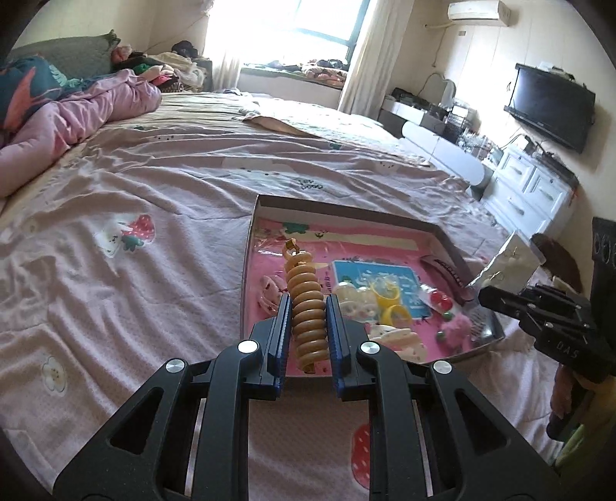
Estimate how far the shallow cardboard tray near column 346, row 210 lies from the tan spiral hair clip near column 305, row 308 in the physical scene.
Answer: ~24 cm.
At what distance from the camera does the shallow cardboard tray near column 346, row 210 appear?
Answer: ~33 cm.
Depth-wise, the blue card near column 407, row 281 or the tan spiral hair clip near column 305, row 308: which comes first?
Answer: The tan spiral hair clip.
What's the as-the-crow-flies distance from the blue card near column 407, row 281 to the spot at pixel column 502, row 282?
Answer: ~15 cm.
